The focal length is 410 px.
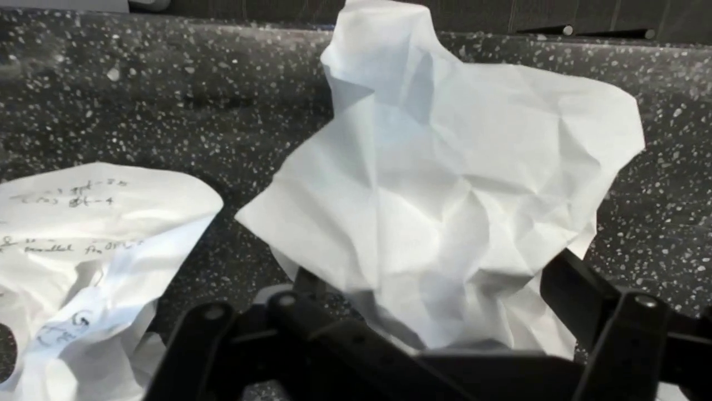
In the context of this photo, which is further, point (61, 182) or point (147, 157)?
point (147, 157)

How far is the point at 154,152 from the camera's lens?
0.188 metres

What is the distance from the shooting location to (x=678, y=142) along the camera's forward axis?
174mm

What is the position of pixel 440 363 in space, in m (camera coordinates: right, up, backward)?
(0.017, -0.033, -0.084)

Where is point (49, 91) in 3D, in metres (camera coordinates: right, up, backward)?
(-0.136, 0.049, -0.180)

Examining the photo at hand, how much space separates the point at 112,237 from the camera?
190 millimetres

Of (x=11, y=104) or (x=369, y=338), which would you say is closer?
(x=369, y=338)

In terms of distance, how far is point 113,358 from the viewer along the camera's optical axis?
16.1 centimetres

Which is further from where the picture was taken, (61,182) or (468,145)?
(61,182)

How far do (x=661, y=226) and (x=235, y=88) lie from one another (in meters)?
0.202

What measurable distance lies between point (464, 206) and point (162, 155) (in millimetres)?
139

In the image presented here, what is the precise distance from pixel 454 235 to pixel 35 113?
0.627ft

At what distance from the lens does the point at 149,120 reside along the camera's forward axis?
18.2 centimetres

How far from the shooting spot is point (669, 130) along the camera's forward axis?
17.3cm

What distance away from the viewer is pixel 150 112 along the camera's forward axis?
181mm

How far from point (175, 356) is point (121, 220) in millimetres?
129

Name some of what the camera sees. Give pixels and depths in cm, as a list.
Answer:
- handwritten tissue (100, 222): 18.6 cm

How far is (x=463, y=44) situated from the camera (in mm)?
165
